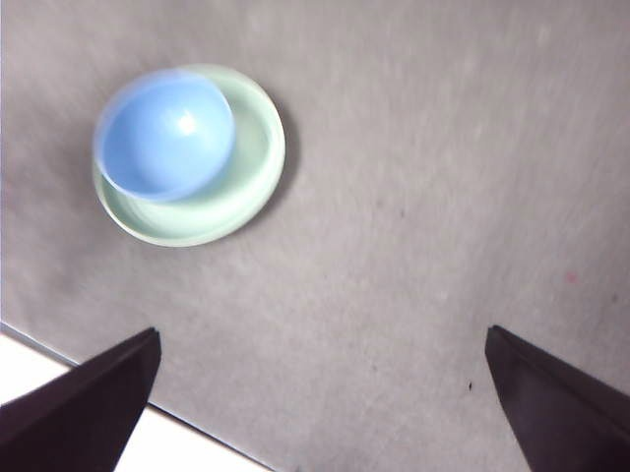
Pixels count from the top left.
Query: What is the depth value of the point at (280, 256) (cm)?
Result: 43.7 centimeters
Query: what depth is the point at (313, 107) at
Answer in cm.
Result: 49.5 centimeters
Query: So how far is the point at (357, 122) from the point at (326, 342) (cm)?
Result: 23.7 centimeters
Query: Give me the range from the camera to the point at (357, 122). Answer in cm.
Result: 48.2 centimeters
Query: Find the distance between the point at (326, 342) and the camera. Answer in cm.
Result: 40.4 centimeters
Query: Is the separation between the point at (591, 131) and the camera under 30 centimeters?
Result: Nope
